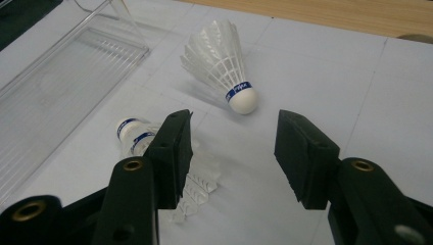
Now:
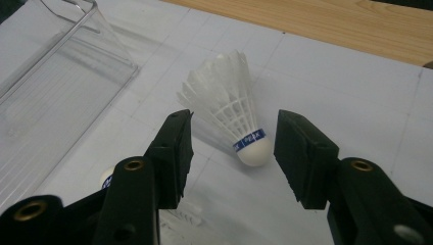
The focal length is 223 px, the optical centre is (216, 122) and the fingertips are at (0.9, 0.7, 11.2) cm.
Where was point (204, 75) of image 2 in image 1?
[201, 38]
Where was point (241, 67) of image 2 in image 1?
[232, 33]
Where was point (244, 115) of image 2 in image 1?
[234, 70]
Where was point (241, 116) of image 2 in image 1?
[231, 71]
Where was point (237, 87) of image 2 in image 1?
[228, 47]
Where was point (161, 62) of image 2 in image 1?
[169, 45]
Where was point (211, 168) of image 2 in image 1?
[209, 120]
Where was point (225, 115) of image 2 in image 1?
[218, 70]
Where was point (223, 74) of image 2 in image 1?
[216, 36]
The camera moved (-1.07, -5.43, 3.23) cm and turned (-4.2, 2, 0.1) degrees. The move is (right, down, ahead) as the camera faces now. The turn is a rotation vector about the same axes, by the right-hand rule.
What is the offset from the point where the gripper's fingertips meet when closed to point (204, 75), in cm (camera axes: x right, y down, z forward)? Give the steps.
Same point in image 1: (201, 38)
Lens distortion: small
Without the rotation = (201, 38) rotated by (4.2, -2, -0.1) degrees = (192, 19)
Parallax in y = 19 - 75 = -56 px
Pixels from centre = 19 - 122 = -103 px
Depth = (focal length * move down - pixels from centre * move ahead) / parallax = (223 * (-5.43) - (-103) * 3.23) / (-56) = (-1210.89 - (-332.69)) / (-56) = -878.2 / (-56) = 15.7 cm
Right of the camera = (x - centre x) * depth / focal length = (204 - 216) * 15.7 / 223 = -0.8 cm
Down from the camera = (y - centre y) * depth / focal length = (75 - 122) * 15.7 / 223 = -3.3 cm
From the fingertips = (right, down, depth) - fingertips = (-0.8, -3.3, 15.7) - (0.9, 0.7, 11.2) = (-1.7, -4.0, 4.5) cm
Between the fingers? no
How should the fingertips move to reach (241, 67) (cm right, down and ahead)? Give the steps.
Same point in image 1: (232, 33)
Lens distortion: small
Without the rotation = (232, 33) rotated by (4.2, -2, -0.1) degrees = (224, 14)
Parallax in y = 14 - 67 = -53 px
Pixels from centre = 14 - 122 = -108 px
Depth = (focal length * move down - pixels from centre * move ahead) / parallax = (223 * (-5.43) - (-108) * 3.23) / (-53) = (-1210.89 - (-348.84)) / (-53) = -862.05 / (-53) = 16.3 cm
Right of the camera = (x - centre x) * depth / focal length = (241 - 216) * 16.3 / 223 = 1.8 cm
Down from the camera = (y - centre y) * depth / focal length = (67 - 122) * 16.3 / 223 = -4.0 cm
From the fingertips = (right, down, depth) - fingertips = (1.8, -4.0, 16.3) - (0.9, 0.7, 11.2) = (0.9, -4.7, 5.1) cm
Between the fingers? no
